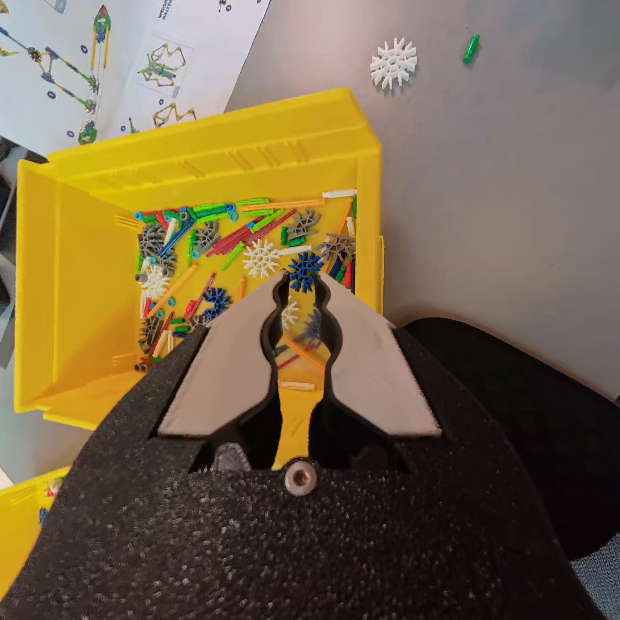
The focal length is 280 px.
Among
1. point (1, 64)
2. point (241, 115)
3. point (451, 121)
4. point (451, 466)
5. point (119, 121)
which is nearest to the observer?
point (451, 466)

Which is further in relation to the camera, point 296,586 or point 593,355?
point 593,355

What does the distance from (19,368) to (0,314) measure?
0.888 ft

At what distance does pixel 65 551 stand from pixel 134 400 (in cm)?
3.0

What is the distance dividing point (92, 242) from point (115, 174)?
0.083 metres

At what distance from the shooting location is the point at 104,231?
0.941ft

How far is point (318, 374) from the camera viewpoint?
0.854 ft

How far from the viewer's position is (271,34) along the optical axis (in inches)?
10.50

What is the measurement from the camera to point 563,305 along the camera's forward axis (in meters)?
0.207

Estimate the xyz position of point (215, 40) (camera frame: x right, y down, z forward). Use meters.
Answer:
(-0.101, -0.287, 0.285)

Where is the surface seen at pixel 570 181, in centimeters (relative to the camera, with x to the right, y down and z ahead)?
(19.0, -9.4, 20.2)

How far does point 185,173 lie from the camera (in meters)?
0.231

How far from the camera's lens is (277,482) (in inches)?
2.06

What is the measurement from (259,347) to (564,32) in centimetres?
31.5

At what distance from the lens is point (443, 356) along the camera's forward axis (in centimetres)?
21.4

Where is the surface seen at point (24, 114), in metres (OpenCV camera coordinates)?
(-0.290, -0.199, 0.272)

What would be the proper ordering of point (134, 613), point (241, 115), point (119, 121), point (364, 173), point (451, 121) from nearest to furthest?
point (134, 613)
point (241, 115)
point (364, 173)
point (451, 121)
point (119, 121)

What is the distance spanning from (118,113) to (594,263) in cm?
49.6

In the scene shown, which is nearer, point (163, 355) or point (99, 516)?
point (99, 516)

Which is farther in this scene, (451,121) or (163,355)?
(163,355)

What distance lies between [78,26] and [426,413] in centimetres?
45.2

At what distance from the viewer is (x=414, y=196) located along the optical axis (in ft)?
0.767

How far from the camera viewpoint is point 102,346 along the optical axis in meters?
0.290
